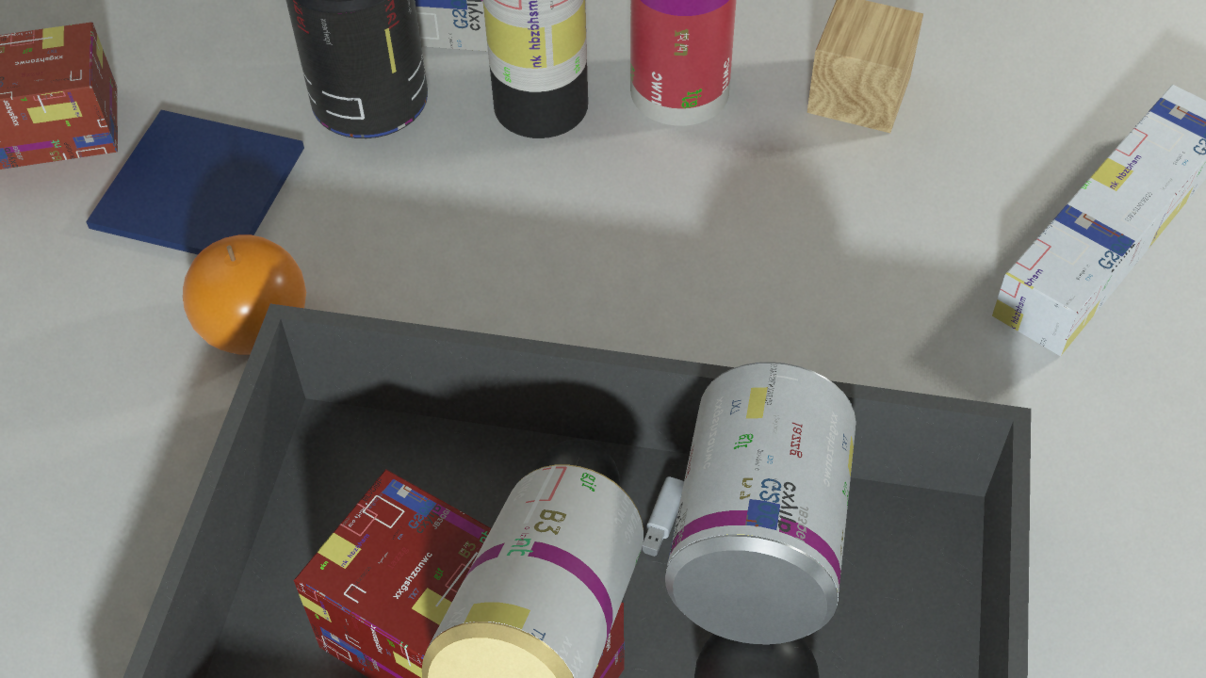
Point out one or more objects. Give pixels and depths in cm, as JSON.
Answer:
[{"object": "plug", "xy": [662, 515], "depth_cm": 75.3}]

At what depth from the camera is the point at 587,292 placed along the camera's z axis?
0.857 metres

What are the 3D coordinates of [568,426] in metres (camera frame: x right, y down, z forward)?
(-0.018, 0.046, 0.787)

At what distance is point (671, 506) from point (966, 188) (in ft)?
0.957

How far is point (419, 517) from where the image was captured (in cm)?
68.5

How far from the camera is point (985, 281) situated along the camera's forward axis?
858 mm

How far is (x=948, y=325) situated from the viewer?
2.753 feet

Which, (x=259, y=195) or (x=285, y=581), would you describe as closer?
(x=285, y=581)

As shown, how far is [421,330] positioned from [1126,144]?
42.5 cm

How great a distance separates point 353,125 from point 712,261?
0.238m

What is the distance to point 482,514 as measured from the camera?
2.519ft

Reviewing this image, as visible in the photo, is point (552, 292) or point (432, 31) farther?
point (432, 31)

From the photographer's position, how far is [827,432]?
665 mm

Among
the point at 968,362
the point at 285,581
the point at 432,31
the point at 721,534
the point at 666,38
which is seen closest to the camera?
the point at 721,534

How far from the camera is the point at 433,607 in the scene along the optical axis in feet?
2.158

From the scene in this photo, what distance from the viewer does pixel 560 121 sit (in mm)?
922

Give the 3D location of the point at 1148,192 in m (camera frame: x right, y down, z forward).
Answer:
(0.308, -0.083, 0.844)

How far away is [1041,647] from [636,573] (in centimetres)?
19.9
